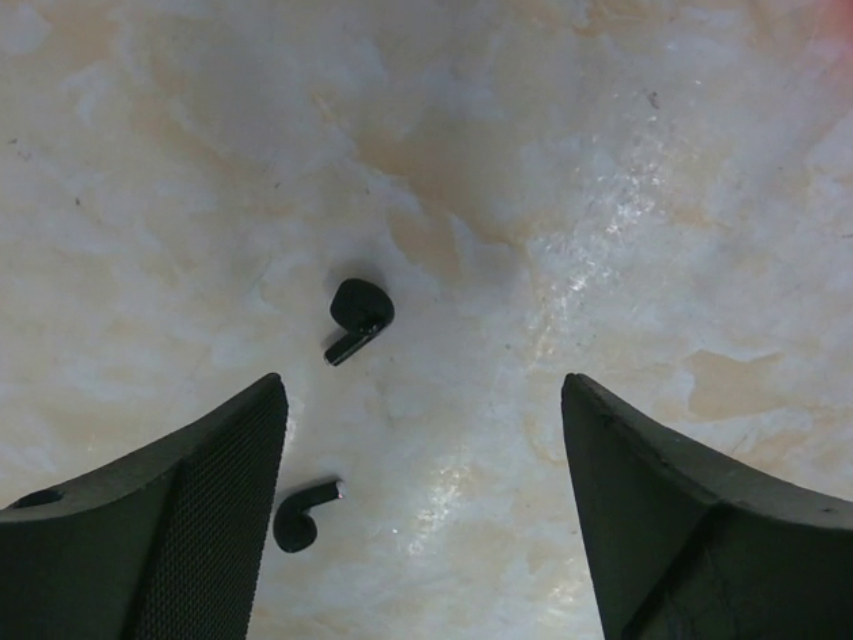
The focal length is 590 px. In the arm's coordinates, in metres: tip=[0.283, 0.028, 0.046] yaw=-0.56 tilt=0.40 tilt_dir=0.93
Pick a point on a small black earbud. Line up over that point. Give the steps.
Small black earbud: at (361, 304)
Going straight down, the gripper lands at: (420, 328)
Gap right in the image ≈ -0.017 m
Gap up in the image ≈ 0.012 m
Image right, in the arm's axes = (cos(yaw), sin(yaw)) = (cos(-0.56), sin(-0.56)) = (0.847, -0.531)
Image up, in the arm's axes = (-sin(yaw), cos(yaw)) = (0.531, 0.847)
Move = gap right × image right + gap up × image up = -0.017 × (0.847, -0.531) + 0.012 × (0.531, 0.847) = (-0.008, 0.019) m
Target = tip + move = (0.283, 0.028) + (-0.008, 0.019) = (0.275, 0.047) m
Distance to move = √((-0.008)² + 0.019²) = 0.021 m
Lined up before moving (within 0.02 m)? 0.021 ≥ 0.02, so no
